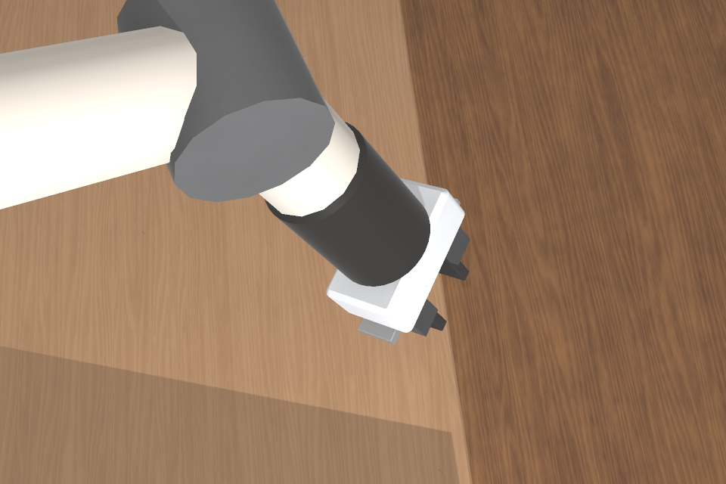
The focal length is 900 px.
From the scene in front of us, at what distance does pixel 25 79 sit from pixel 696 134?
60.17 inches

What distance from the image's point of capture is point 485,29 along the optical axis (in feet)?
5.676

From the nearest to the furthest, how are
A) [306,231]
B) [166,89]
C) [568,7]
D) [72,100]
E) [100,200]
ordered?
[72,100]
[166,89]
[306,231]
[100,200]
[568,7]

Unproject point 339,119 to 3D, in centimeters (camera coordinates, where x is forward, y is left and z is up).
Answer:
(39.7, 1.0, 5.4)

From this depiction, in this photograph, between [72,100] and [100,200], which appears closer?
[72,100]

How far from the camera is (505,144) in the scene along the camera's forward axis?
1.627m

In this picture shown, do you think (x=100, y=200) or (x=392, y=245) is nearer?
(x=392, y=245)

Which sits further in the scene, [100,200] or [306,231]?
[100,200]

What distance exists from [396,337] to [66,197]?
51.8 cm

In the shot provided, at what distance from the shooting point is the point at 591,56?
1703 mm

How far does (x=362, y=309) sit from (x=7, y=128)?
231 mm

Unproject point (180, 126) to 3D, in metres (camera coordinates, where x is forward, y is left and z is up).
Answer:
(0.323, 0.066, 0.041)

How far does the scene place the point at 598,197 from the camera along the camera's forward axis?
1.583m

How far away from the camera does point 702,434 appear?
1415 mm

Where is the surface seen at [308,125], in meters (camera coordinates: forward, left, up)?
(0.344, 0.021, 0.044)

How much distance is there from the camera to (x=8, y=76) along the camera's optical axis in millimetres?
288

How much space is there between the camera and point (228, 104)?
0.316 meters

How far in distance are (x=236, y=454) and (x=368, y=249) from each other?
0.418 metres

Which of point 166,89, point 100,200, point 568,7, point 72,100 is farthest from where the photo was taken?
point 568,7

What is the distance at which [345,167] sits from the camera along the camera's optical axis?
0.393 metres

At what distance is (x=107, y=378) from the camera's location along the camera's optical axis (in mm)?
815

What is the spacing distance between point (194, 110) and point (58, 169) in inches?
2.04

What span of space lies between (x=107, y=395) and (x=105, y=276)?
11.7 centimetres
